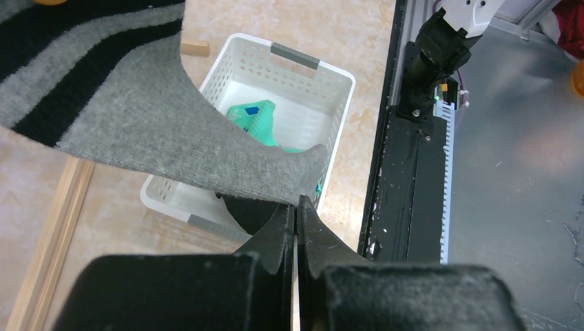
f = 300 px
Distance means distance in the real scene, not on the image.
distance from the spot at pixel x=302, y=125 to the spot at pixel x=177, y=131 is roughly 40.7 cm
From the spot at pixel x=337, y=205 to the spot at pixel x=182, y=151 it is 37.9 cm.
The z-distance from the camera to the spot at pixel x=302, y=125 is 51.0 cm.
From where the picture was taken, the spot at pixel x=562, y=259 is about 49.0 cm away.
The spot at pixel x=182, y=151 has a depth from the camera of 10.8 cm.
